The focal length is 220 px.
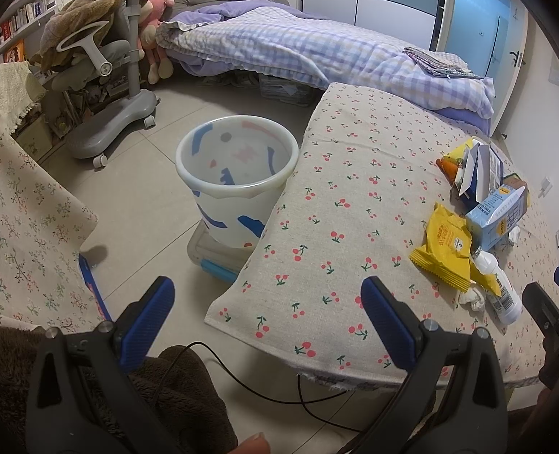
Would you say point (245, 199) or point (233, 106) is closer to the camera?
point (245, 199)

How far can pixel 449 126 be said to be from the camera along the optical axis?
39.9 cm

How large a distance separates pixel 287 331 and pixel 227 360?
0.341 metres

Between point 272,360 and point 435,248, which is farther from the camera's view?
point 272,360

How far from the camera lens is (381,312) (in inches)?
3.33

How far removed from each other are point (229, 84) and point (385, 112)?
1.121m

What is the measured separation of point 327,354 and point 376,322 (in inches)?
3.62

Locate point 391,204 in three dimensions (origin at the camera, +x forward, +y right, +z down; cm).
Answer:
(24.4, 13.5, -2.6)

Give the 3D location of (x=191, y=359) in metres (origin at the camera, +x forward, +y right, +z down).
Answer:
(0.359, -0.169, 0.265)

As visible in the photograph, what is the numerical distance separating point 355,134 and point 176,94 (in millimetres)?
1266

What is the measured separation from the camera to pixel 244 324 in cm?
17.9

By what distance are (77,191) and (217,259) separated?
795 mm

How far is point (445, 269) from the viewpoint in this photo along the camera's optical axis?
0.168 metres

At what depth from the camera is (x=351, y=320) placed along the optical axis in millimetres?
170

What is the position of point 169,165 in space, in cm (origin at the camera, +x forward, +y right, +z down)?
(72.6, -40.4, -22.6)

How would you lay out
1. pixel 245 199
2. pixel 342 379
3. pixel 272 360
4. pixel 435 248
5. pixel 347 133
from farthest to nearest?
pixel 272 360
pixel 347 133
pixel 245 199
pixel 435 248
pixel 342 379

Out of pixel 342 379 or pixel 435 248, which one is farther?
pixel 435 248

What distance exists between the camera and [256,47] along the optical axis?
66.0 centimetres

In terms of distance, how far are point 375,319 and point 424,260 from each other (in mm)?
141

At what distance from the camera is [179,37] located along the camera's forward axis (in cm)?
82.6

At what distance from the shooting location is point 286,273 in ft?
0.657

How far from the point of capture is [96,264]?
0.493m

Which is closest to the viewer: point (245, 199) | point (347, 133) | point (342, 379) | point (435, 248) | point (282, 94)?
point (342, 379)
